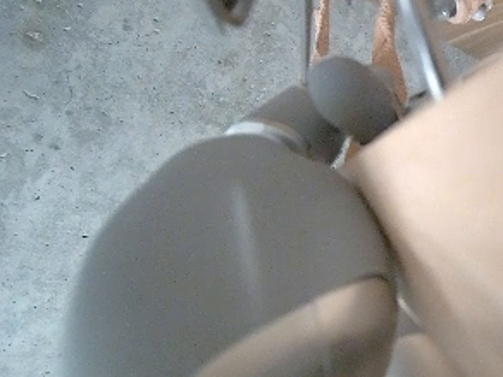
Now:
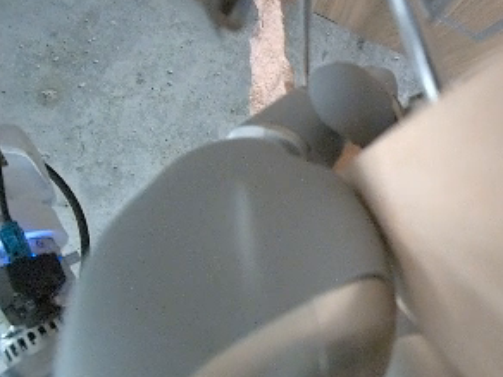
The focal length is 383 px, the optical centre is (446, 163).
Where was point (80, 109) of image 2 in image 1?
[66, 53]
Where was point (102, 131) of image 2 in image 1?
[90, 77]
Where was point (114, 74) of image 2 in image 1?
[100, 19]
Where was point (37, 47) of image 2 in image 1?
out of view
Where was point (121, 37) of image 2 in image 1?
out of view
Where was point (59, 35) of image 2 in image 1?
out of view
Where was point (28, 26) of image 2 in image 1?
out of view
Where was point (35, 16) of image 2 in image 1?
out of view
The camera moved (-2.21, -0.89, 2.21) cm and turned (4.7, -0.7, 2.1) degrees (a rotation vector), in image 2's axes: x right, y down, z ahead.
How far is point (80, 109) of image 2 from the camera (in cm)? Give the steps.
In image 1: (66, 53)
Lens distortion: small, but non-square pixels can throw off triangulation
Depth ≈ 62.6 cm
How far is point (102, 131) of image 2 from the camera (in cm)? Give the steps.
In image 1: (90, 77)
Lens distortion: small, but non-square pixels can throw off triangulation
Depth ≈ 63.8 cm
